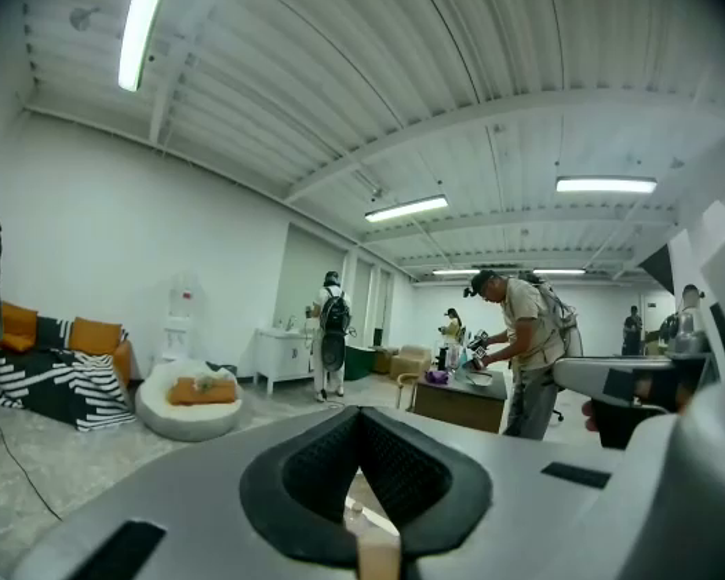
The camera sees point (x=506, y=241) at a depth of 360 cm.
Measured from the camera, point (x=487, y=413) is 84 cm away.
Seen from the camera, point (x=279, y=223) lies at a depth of 297 cm.
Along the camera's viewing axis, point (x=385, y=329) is 512 cm out.
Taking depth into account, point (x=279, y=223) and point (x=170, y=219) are 151 cm apart.
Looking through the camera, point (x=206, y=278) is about 212 cm away.
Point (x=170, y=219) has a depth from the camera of 177 cm.
